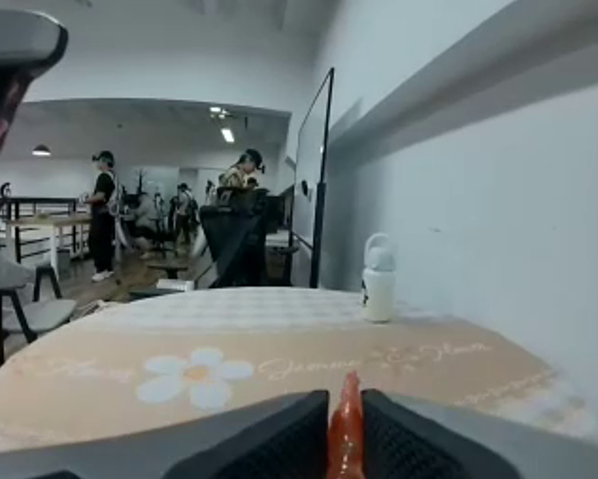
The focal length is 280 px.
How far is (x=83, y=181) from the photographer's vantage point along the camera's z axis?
5.311 m

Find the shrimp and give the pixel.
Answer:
(344,459)

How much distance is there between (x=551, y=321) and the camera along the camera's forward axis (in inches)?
17.49

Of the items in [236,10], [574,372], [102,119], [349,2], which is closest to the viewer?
[574,372]

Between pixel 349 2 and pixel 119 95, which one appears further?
pixel 119 95

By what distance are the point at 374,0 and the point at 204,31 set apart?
2.700 metres

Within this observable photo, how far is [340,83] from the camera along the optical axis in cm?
178.1

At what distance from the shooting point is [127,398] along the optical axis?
1.110 ft

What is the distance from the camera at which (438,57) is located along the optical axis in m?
0.673

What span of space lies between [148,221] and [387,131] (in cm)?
540.1

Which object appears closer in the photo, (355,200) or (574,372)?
(574,372)

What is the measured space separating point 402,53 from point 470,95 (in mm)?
313

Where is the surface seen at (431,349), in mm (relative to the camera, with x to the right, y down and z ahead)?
(268, 229, 519)

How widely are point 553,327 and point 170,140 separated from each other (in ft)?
20.784

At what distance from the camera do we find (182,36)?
300.1cm

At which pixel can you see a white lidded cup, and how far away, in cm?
(380, 287), 66.3 cm

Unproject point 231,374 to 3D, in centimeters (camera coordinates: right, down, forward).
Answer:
(-11.3, 21.3, 42.8)

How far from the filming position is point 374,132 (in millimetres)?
1515

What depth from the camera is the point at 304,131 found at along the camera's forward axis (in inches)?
83.02
